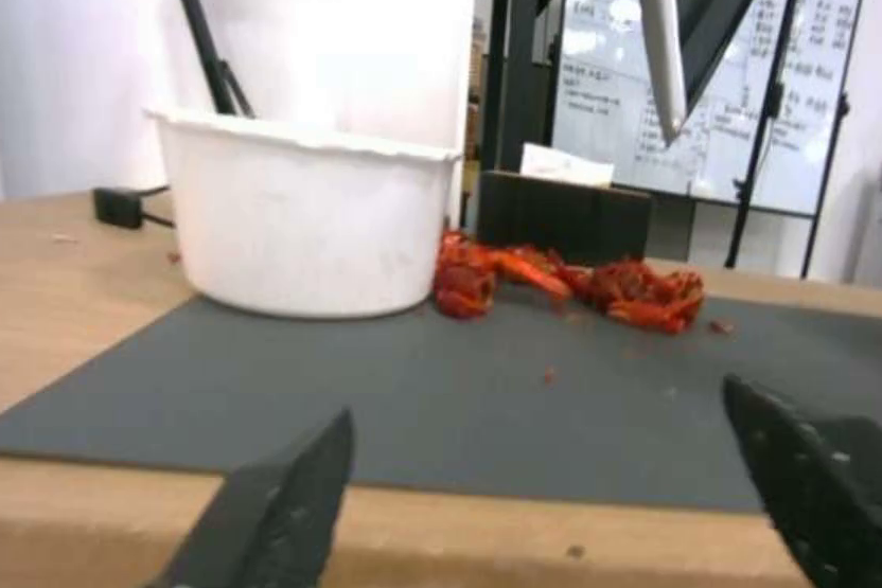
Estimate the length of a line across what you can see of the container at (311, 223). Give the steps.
Real span ≈ 17.9 cm
Edge pixels: (174, 201), (438, 244)
Span in the image = √((438 - 174)² + (244 - 201)²) = 267 px
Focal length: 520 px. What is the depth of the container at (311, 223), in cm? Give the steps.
Depth = focal length × real span / span in the image = 520 × 17.9 / 267 = 34.9 cm
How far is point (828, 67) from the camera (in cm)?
247.4
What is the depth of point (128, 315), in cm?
32.0
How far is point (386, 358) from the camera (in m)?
0.31
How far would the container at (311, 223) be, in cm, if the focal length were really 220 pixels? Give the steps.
Depth = focal length × real span / span in the image = 220 × 17.9 / 267 = 14.7 cm
